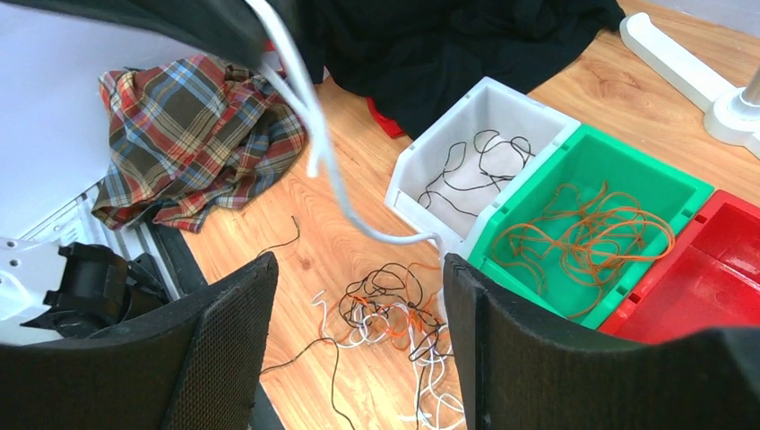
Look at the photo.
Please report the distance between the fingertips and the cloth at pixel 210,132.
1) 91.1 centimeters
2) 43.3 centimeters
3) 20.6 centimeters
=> 2)
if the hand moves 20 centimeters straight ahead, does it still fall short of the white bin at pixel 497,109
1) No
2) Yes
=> 2)
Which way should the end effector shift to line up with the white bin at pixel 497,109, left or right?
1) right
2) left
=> 1)
